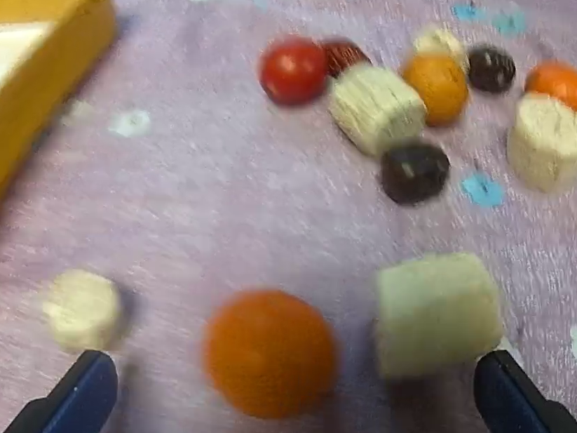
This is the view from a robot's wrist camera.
**Question:** To bring the red tomato located at <294, 71> over to the orange located at <270, 352>, does the robot need to move it down or up in the image?
**Answer:** down

**Question:** With the orange located at <270, 352> as the destination, does the red tomato located at <294, 71> travel closer to the camera or farther from the camera?
**Answer:** closer

**Question:** is the orange located at <270, 352> too wide for a gripper opening of 5.5 cm?
**Answer:** no

